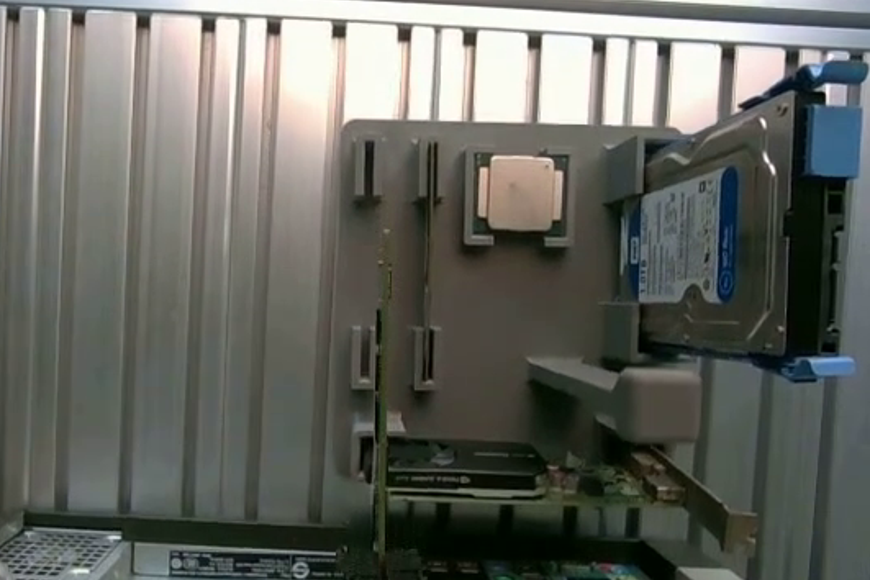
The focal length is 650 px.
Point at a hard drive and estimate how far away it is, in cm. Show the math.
Position in the image: (729, 256)
Endpoints: (726, 354), (736, 115)
Span in the image = sqrt((736 - 726)**2 + (354 - 115)**2) = 239 px
Real span ~ 10.2 cm
Distance from the camera = focal length * real span / span in the image = 650 * 10.2 / 239 = 27.7 cm
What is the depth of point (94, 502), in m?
0.40
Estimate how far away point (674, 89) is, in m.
0.39
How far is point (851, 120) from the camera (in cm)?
23.5
